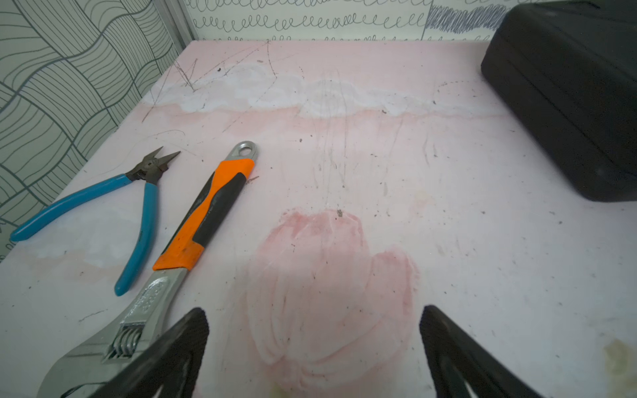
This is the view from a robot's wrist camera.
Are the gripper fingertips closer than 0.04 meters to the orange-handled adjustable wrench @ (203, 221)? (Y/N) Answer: N
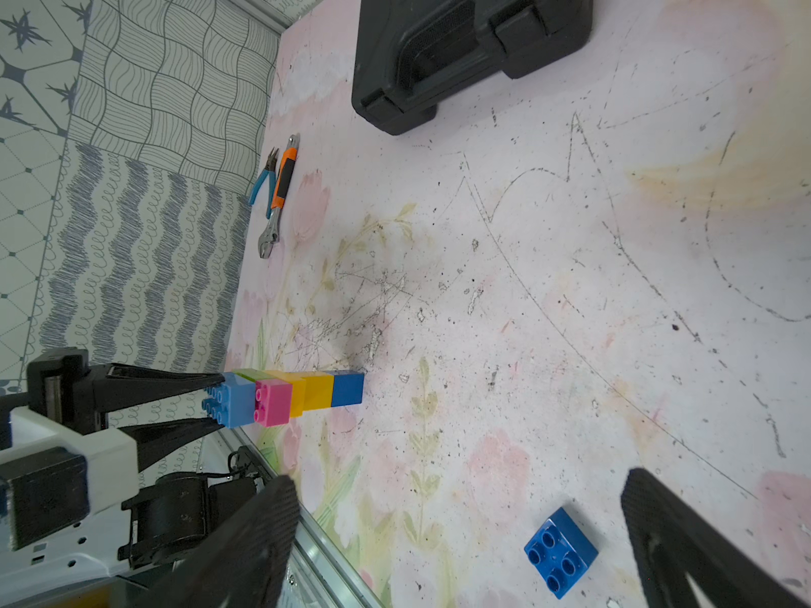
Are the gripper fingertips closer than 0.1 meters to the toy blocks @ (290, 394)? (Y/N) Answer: N
